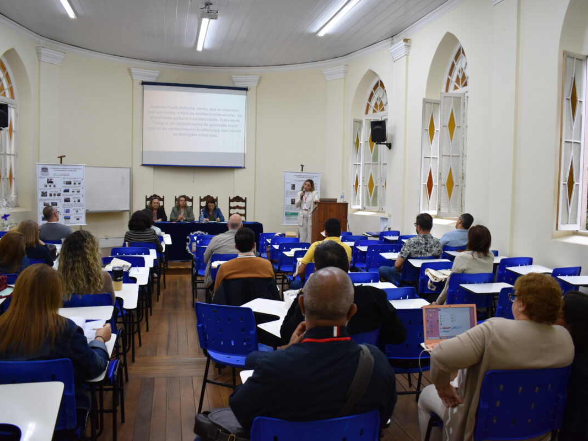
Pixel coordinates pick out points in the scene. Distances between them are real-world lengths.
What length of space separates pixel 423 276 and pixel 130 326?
267cm

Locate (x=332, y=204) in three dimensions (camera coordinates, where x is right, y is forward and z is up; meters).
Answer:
(0.74, 9.84, 0.31)

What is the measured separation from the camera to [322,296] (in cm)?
169

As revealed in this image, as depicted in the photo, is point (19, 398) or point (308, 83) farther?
point (308, 83)

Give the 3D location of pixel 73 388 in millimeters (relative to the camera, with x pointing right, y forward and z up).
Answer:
(-884, 2015, -673)

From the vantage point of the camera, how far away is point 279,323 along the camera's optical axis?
295cm

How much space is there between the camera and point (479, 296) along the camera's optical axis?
3.97 m

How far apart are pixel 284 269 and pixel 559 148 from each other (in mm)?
3540

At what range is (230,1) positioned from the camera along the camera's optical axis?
25.5ft

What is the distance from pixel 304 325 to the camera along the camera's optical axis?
1914 mm

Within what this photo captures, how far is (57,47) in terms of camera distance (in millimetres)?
10255

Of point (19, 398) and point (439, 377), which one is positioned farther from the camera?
point (439, 377)

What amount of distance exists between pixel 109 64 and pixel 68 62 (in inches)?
33.5

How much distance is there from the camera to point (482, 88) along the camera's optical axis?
23.2 ft

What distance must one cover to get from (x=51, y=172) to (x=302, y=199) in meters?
4.88

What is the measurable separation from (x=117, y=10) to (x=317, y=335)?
26.9ft

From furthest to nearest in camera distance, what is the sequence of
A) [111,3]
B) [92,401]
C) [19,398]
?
1. [111,3]
2. [92,401]
3. [19,398]

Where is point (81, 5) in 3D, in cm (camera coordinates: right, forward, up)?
(-340, 802, 343)

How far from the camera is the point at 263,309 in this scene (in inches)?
127

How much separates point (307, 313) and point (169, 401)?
2160 mm

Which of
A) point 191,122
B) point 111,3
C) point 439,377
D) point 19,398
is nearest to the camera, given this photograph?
point 19,398

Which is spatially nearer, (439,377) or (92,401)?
(439,377)

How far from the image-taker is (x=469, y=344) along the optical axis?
6.43ft
